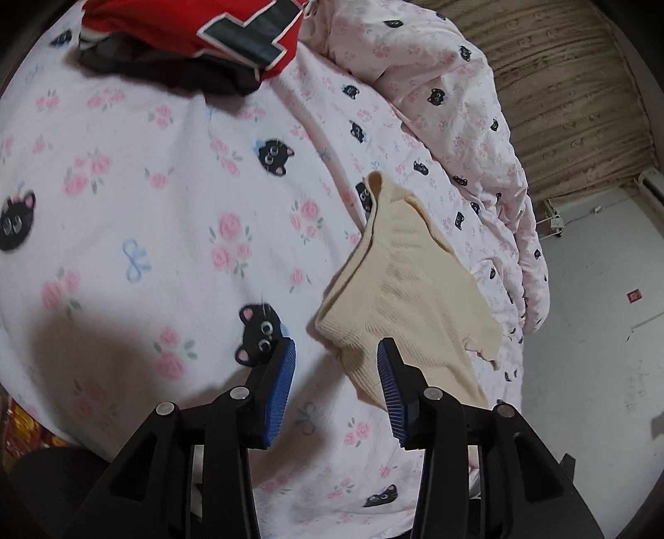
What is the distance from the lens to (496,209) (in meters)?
0.52

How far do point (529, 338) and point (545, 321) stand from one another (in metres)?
0.17

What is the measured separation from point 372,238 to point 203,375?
0.15 m

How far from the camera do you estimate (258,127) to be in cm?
16.0

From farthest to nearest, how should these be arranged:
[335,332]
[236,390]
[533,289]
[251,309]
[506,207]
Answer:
[533,289] → [506,207] → [335,332] → [251,309] → [236,390]

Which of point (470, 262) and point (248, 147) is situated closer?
point (248, 147)

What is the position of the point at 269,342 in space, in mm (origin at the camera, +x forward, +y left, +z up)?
(121, 31, -31)

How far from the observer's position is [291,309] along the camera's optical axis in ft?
0.44

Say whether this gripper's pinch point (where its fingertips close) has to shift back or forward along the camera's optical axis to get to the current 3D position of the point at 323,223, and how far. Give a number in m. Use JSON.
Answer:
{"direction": "forward", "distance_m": 0.041}

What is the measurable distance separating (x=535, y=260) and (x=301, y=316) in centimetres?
71.9

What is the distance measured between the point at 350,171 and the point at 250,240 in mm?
133

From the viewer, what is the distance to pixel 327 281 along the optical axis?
16.0 centimetres

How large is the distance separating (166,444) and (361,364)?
4.70 inches

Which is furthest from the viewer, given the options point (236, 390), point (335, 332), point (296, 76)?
point (296, 76)

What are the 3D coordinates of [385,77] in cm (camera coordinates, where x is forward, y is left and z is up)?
(33.3, -9.3, 35.5)

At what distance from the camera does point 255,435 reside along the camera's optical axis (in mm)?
62

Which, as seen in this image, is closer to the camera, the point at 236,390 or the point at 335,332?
the point at 236,390

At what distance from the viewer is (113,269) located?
2.95 inches

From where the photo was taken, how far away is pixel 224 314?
0.354 ft

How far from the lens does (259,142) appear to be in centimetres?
15.4

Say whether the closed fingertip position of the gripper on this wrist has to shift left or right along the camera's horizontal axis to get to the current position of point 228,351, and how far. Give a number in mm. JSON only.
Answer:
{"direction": "left", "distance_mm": 47}

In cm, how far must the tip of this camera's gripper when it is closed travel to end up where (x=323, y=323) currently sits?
1.6

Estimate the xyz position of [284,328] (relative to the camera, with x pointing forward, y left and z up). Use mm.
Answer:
(129, 25, -25)

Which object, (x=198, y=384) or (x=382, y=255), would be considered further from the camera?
(x=382, y=255)

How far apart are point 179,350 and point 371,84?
48.0cm

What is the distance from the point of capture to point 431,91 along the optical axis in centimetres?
30.8

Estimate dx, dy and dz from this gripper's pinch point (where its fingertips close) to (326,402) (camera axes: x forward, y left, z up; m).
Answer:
(0.000, 0.003, -0.034)
